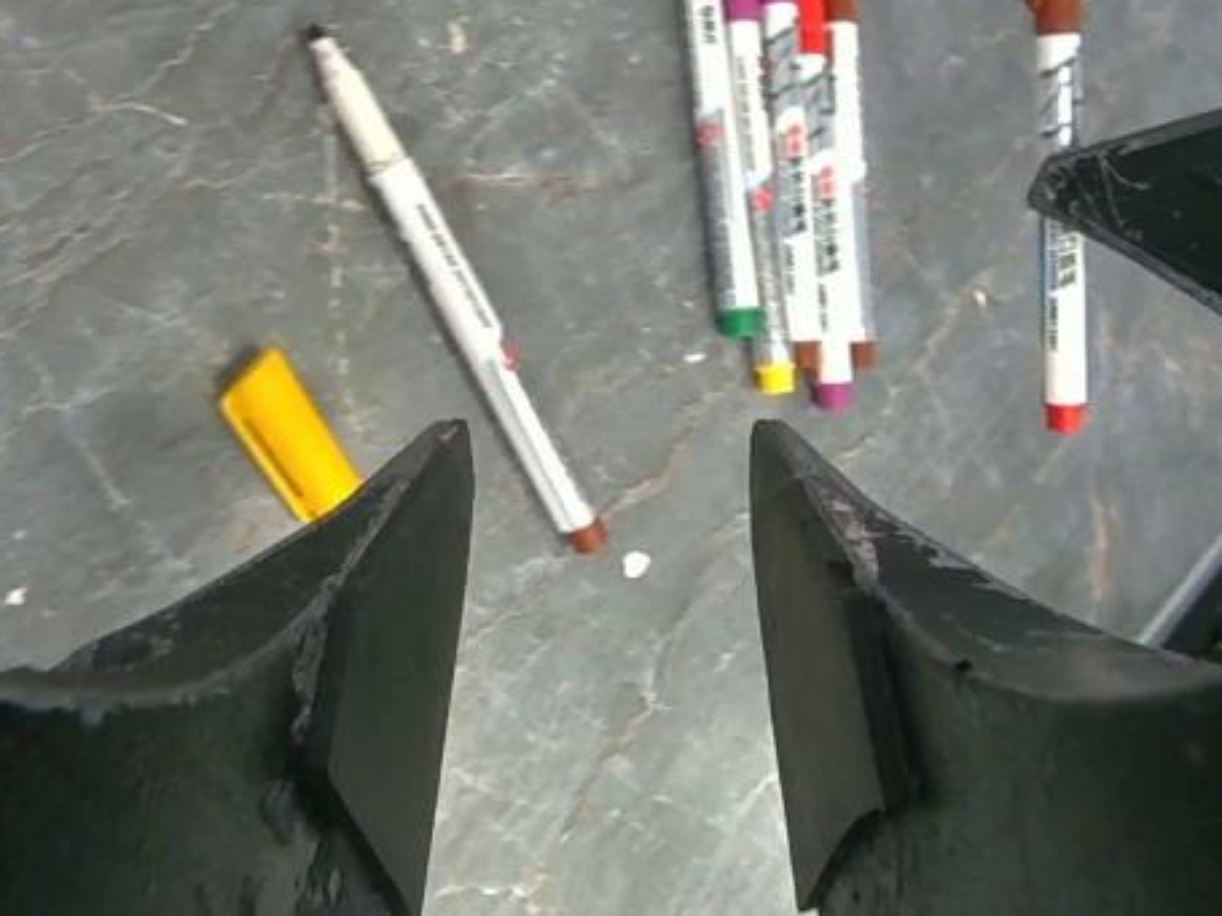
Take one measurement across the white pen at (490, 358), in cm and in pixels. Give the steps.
True span ≈ 13.1 cm
Edges: (319, 29), (592, 553)
Span in the image = √((592 − 319)² + (553 − 29)²) = 591 px
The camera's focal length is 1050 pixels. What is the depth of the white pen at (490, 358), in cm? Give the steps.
Depth = focal length × true span ÷ span in the image = 1050 × 13.1 ÷ 591 = 23.3 cm
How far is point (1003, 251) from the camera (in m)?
0.354
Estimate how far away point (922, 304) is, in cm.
32.8
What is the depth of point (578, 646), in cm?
25.0
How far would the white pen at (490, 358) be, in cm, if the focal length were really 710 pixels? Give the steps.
Depth = focal length × true span ÷ span in the image = 710 × 13.1 ÷ 591 = 15.7 cm
